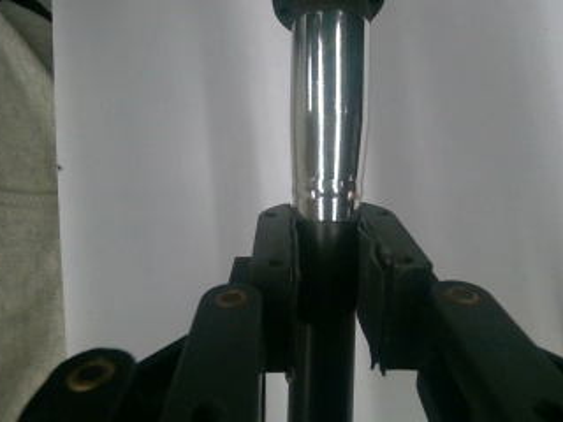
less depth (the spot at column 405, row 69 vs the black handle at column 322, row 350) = The black handle at column 322, row 350
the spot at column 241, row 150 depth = 0.201m
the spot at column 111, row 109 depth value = 0.212m
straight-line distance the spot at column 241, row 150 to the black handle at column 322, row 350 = 0.134m
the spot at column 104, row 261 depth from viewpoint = 0.204m
